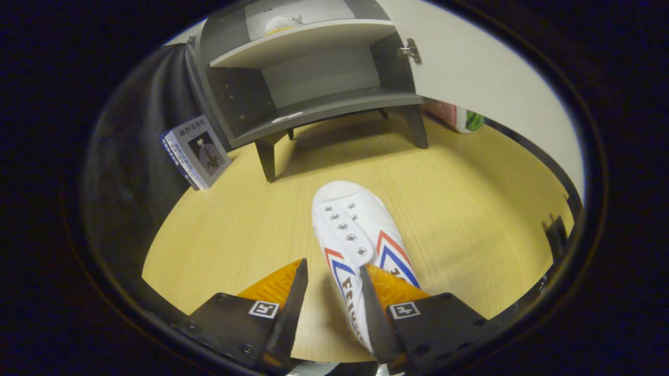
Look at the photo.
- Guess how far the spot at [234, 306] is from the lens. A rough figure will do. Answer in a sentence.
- That's 0.06 meters.
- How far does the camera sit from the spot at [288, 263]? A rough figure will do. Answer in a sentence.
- It's 0.20 meters away.
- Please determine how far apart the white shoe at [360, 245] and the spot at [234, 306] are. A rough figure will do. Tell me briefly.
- 0.12 meters
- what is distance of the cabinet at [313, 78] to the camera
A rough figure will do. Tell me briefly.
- Approximately 0.40 meters.
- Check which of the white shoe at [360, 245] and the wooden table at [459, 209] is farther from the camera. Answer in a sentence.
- I'd go with the wooden table.
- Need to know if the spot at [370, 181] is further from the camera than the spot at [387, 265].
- Yes.
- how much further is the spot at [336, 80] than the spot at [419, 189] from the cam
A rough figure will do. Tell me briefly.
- 0.16 meters more distance.
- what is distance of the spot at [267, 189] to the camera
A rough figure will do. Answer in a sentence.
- The spot at [267, 189] sits about 0.34 meters away.
